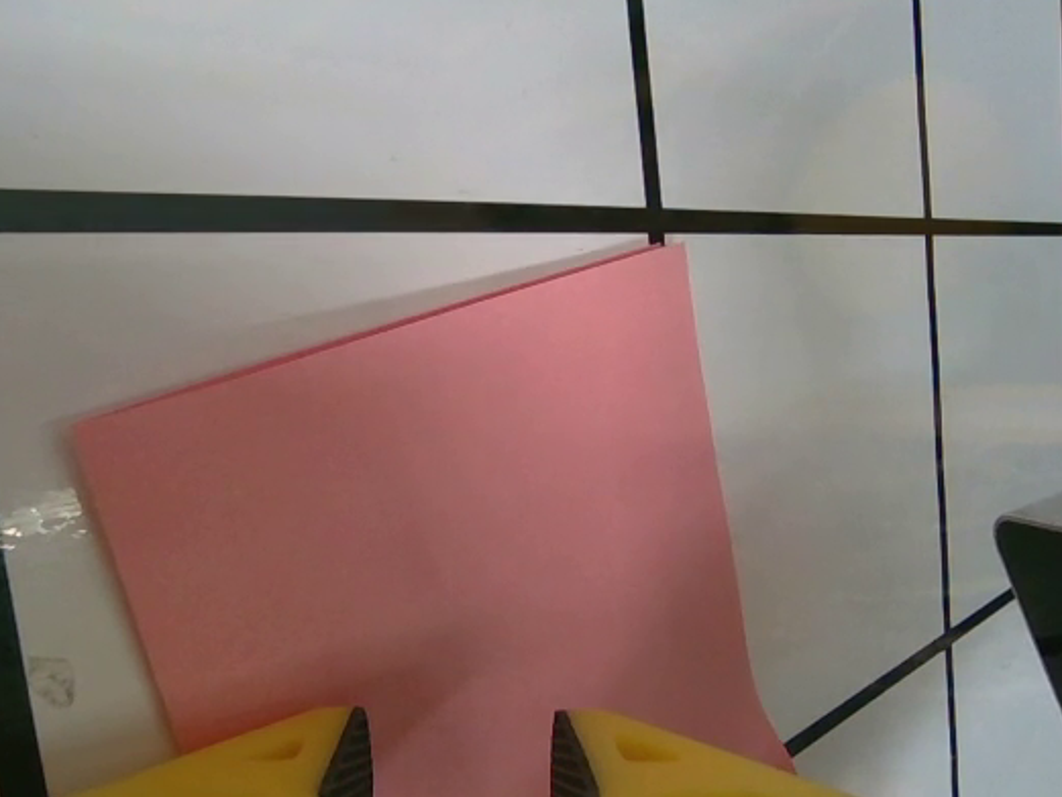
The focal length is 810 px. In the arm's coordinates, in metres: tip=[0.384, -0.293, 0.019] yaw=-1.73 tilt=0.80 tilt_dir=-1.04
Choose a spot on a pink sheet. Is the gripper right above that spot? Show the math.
Pink sheet: pixel (445, 522)
Going straight down, the gripper lands at: (410, 722)
Offset right in the image ≈ 0.005 m
Offset up in the image ≈ 0.025 m
Image right, in the arm's axes = (cos(yaw), sin(yaw)) = (cos(-1.73), sin(-1.73)) = (-0.159, -0.987)
Image up, in the arm's axes = (-sin(yaw), cos(yaw)) = (0.987, -0.159)
Move = offset right × image right + offset up × image up = 0.005 × (-0.159, -0.987) + 0.025 × (0.987, -0.159) = (0.024, -0.009) m
New position = tip + move = (0.384, -0.293) + (0.024, -0.009) = (0.408, -0.302) m
Distance to move = √(0.024² + (-0.009)²) = 0.026 m
Lined up (within 0.02 m)? 0.026 ≥ 0.02, so no
